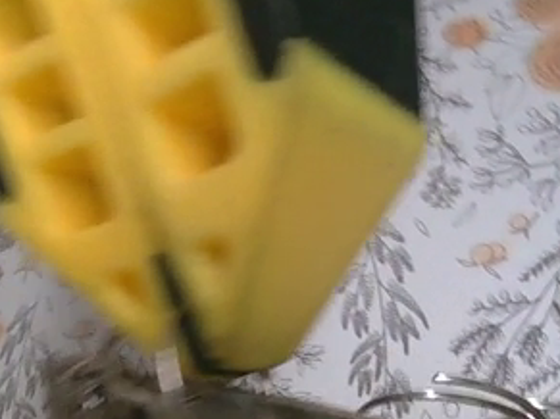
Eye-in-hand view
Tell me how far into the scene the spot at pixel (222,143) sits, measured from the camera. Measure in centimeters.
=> The distance from the camera to the spot at pixel (222,143) is 9 cm.
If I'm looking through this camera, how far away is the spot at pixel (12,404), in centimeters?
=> The spot at pixel (12,404) is at a depth of 37 cm.
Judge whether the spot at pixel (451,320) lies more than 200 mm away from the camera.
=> yep
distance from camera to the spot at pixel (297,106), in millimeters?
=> Relative to the camera, the spot at pixel (297,106) sits at a depth of 79 mm.
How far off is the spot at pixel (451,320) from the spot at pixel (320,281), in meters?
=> Between the spot at pixel (320,281) and the spot at pixel (451,320), the distance is 0.23 m.
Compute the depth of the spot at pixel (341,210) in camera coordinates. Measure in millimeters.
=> The spot at pixel (341,210) appears at a camera distance of 93 mm.
